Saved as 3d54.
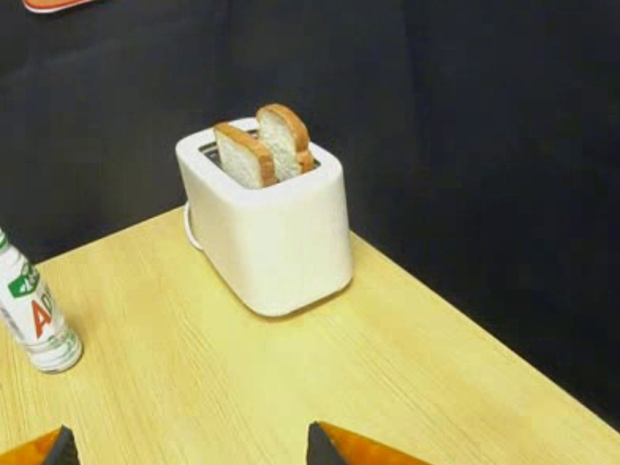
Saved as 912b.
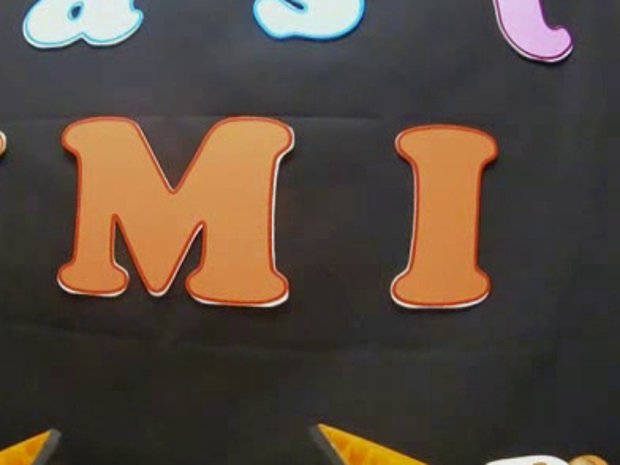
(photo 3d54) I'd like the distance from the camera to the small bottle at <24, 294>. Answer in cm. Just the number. 43.4
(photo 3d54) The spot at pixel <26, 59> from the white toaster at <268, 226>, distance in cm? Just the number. 48.4
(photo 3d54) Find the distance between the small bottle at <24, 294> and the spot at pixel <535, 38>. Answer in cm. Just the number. 76.1
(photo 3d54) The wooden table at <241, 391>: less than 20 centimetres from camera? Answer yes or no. No.
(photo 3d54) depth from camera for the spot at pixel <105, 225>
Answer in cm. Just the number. 80.7
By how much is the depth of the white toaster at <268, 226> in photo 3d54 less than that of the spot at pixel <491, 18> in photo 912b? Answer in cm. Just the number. 33.6
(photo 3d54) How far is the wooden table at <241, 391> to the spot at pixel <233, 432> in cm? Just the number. 5.0
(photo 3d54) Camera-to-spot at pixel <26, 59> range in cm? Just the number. 61.2
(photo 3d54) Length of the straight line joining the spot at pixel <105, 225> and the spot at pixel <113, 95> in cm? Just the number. 25.2
